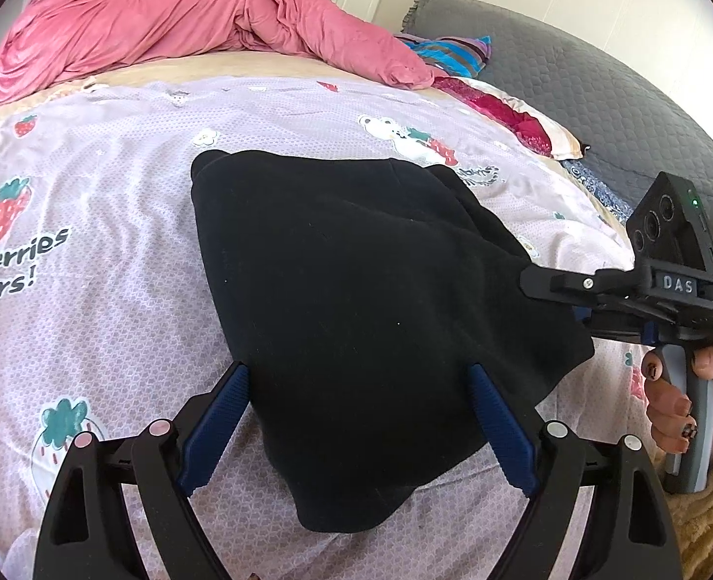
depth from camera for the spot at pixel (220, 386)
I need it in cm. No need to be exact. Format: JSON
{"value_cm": 9}
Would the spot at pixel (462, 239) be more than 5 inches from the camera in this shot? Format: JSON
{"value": true}
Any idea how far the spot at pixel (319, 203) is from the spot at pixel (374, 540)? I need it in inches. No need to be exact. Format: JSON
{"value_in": 7}
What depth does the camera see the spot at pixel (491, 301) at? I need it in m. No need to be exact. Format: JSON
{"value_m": 0.16}
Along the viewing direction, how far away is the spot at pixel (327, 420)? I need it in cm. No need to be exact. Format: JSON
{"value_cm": 11}
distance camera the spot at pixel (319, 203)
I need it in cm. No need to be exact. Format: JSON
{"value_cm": 17}
